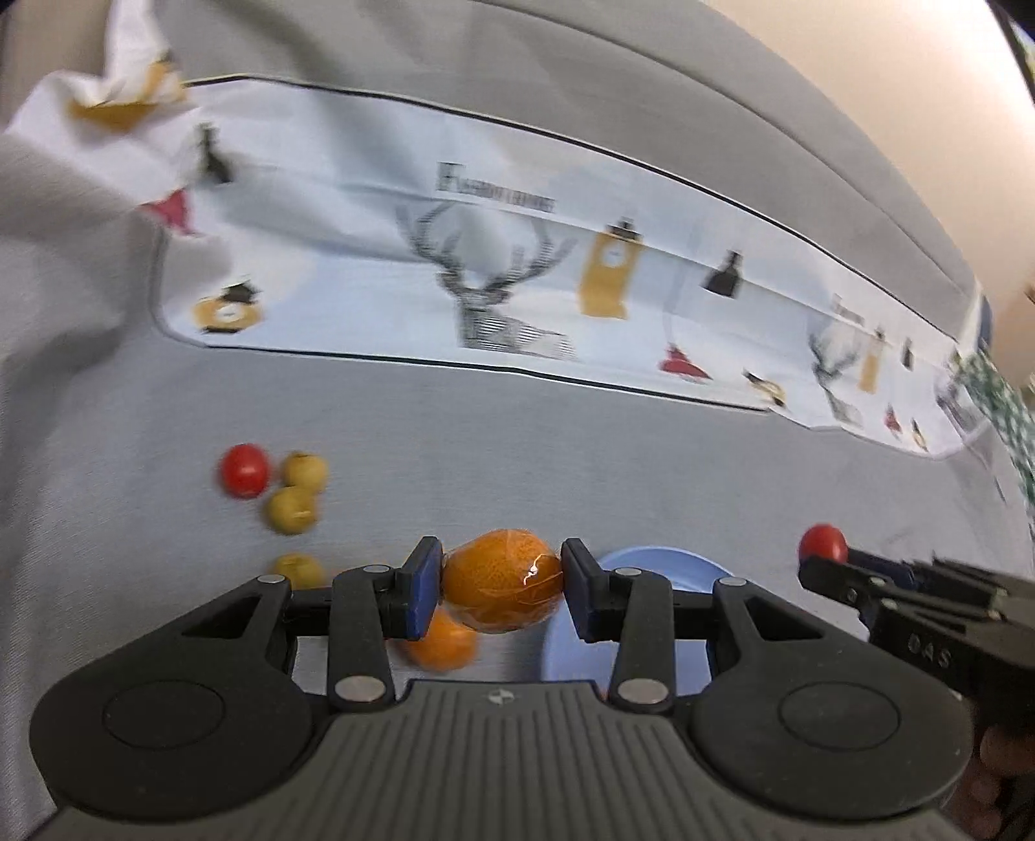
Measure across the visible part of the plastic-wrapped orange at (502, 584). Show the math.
Real span ~ 3.0 cm
Endpoints: (489, 531), (514, 629)
Span in the image = sqrt((514 - 489)**2 + (629 - 531)**2) = 101 px
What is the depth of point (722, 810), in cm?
3.6
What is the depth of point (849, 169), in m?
0.509
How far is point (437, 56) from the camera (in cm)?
34.3
